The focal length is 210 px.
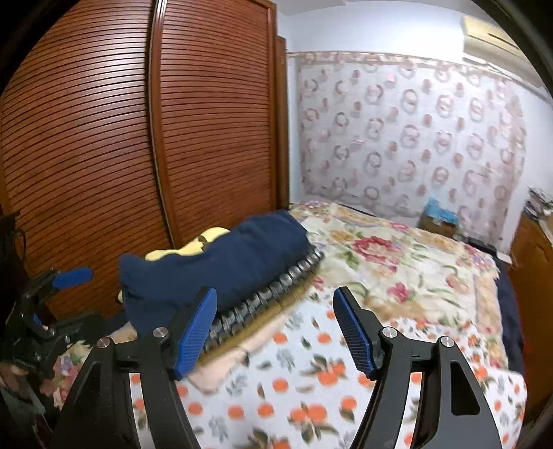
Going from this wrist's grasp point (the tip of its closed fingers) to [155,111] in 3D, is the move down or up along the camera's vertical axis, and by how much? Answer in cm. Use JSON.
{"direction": "up", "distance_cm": 50.9}

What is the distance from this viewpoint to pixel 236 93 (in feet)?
2.962

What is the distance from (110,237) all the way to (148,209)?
19.5cm

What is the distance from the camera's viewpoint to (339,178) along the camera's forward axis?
1.927 metres

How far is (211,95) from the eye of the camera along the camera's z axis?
0.797 meters

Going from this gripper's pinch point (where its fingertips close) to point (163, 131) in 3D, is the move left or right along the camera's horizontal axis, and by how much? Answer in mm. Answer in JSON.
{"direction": "left", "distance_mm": 430}

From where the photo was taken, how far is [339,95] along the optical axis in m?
1.571

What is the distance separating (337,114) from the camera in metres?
1.665

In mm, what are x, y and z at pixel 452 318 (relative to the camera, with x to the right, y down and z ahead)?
(660, 305, 562)

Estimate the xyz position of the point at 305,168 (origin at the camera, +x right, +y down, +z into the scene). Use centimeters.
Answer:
(30.8, -68.3, 209.4)

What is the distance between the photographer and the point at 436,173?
1372mm

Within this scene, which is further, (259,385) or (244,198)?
(244,198)

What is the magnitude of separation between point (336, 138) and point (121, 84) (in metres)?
1.737

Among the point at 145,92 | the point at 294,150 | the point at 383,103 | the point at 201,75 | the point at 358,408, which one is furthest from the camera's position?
the point at 294,150

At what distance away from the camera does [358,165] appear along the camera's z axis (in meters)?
1.769

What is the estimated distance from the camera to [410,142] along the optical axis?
1.413 metres

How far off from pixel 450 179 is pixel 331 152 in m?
1.112

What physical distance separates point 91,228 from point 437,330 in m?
1.267

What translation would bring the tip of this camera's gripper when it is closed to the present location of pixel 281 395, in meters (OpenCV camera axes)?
(0.008, 0.166, 0.095)

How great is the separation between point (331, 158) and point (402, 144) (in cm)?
67.7

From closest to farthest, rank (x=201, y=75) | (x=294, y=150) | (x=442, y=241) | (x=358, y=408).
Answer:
1. (x=358, y=408)
2. (x=201, y=75)
3. (x=442, y=241)
4. (x=294, y=150)

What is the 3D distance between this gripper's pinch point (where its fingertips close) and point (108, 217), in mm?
802

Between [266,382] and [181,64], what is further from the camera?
[181,64]

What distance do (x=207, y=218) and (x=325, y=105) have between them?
1513 millimetres

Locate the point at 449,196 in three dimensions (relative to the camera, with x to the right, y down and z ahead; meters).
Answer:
(1.463, -0.340, 1.362)

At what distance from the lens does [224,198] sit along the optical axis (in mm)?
1076
